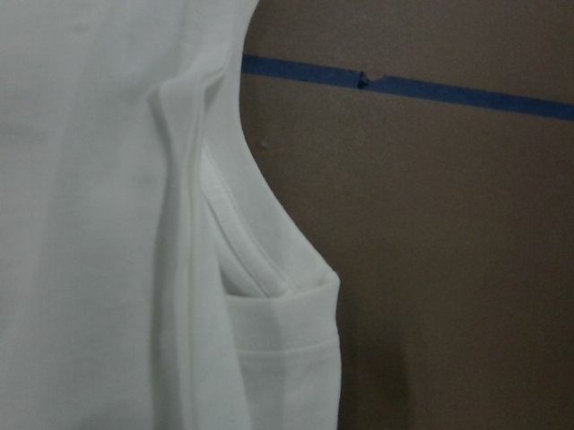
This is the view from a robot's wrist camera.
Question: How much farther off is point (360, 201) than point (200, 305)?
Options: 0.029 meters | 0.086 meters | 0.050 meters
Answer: 0.029 meters

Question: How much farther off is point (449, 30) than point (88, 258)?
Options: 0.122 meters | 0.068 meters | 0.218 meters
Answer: 0.068 meters

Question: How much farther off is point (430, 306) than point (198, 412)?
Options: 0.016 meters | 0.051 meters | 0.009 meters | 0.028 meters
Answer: 0.028 meters

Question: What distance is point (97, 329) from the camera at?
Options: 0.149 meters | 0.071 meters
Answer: 0.149 meters

